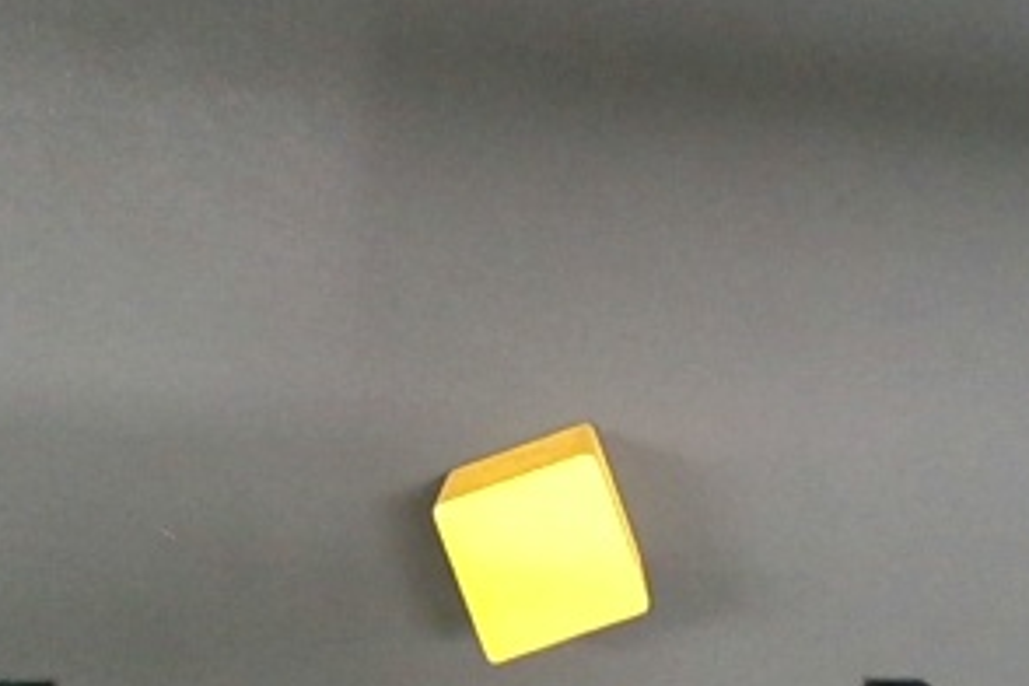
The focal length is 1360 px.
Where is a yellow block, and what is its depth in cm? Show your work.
Pixel: (533, 526)
Edge pixels: (457, 573), (626, 515)
Apparent size = √((626 − 457)² + (573 − 515)²) = 179 px
True size ≈ 5.1 cm
Depth = focal length × true size / apparent size = 1360 × 5.1 / 179 = 38.7 cm
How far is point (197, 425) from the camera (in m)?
0.443
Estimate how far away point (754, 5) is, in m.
0.432
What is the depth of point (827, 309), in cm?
43.5
